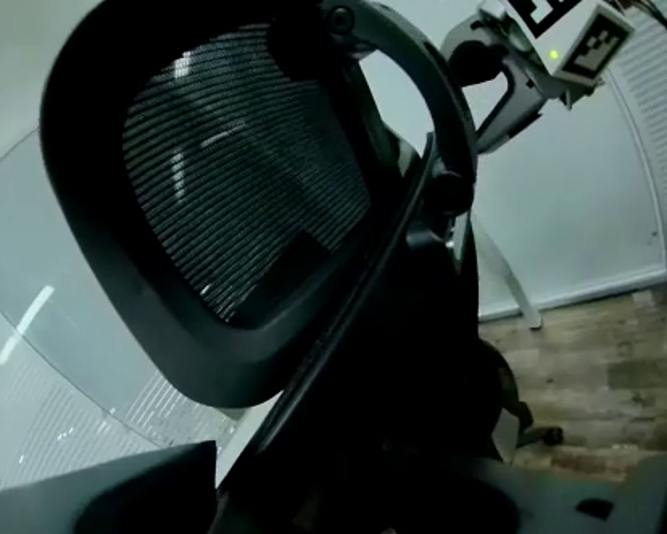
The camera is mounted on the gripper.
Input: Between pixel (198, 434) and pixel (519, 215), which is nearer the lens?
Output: pixel (198, 434)
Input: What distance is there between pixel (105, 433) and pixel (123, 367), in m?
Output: approx. 0.244 metres
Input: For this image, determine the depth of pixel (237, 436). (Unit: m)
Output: approx. 0.661 metres
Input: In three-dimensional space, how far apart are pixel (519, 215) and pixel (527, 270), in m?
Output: approx. 0.262 metres
